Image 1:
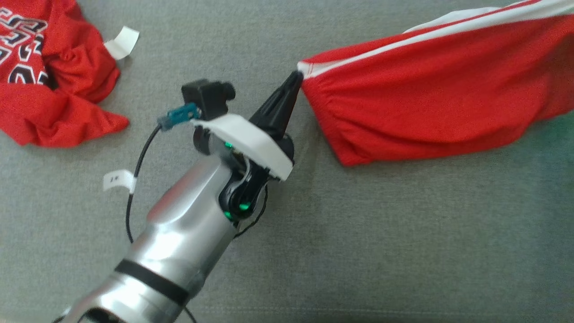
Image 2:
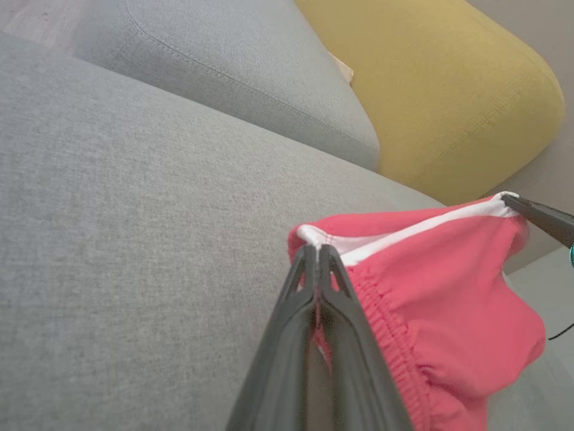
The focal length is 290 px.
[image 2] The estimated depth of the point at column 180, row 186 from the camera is 6.9 inches.
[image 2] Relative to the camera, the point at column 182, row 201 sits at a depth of 6.7 inches.
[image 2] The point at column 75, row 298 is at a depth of 4.4 inches.
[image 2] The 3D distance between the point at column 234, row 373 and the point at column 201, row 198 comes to 3.9 inches.
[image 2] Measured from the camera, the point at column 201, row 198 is 7.1 inches away.
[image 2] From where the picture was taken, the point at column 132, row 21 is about 15.0 inches away.
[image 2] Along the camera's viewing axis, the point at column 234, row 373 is 4.9 inches out.
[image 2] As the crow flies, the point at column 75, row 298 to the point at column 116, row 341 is 0.9 inches.
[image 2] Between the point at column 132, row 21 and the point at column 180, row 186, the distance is 13.0 inches.
